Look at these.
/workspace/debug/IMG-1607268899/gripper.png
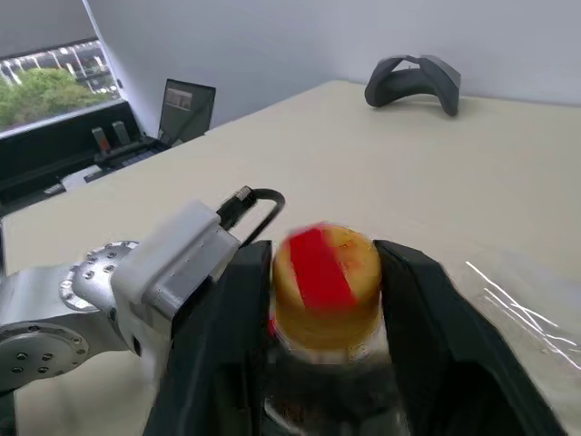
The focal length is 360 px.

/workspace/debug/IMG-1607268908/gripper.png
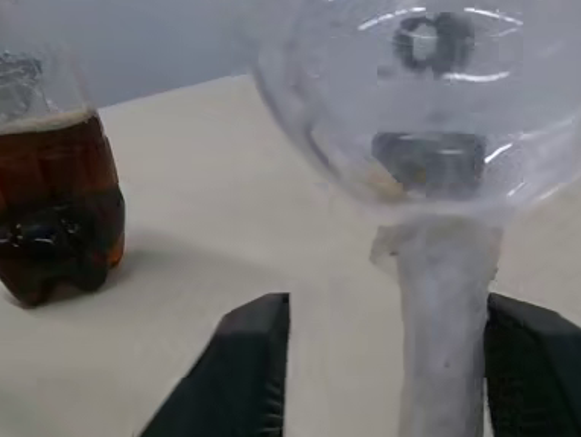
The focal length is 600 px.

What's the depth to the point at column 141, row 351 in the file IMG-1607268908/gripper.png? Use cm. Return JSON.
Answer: {"answer_cm": 24.4}
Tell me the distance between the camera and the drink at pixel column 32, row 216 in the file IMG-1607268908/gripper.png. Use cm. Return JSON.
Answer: {"answer_cm": 28.6}
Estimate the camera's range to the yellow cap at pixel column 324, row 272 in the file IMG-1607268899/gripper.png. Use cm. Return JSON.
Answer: {"answer_cm": 8.7}
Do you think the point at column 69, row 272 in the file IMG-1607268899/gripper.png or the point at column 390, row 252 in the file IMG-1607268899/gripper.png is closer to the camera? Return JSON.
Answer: {"answer": "point at column 390, row 252 in the file IMG-1607268899/gripper.png"}
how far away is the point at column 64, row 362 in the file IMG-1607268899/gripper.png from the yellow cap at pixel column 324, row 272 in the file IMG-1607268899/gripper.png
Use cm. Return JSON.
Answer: {"answer_cm": 20.0}
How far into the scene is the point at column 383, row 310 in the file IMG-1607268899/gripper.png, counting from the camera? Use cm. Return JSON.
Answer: {"answer_cm": 9.2}
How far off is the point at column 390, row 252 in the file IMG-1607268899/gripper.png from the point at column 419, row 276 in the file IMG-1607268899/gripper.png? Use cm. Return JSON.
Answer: {"answer_cm": 1.5}
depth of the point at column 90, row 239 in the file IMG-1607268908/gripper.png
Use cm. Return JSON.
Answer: {"answer_cm": 29.8}
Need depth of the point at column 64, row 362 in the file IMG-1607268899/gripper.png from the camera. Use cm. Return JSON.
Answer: {"answer_cm": 20.9}
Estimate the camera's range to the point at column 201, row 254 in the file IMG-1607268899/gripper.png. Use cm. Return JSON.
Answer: {"answer_cm": 14.3}
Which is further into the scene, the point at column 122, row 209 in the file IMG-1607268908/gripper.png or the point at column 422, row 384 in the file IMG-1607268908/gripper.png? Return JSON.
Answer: {"answer": "point at column 122, row 209 in the file IMG-1607268908/gripper.png"}
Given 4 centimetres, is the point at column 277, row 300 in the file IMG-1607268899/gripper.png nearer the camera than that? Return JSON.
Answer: {"answer": false}
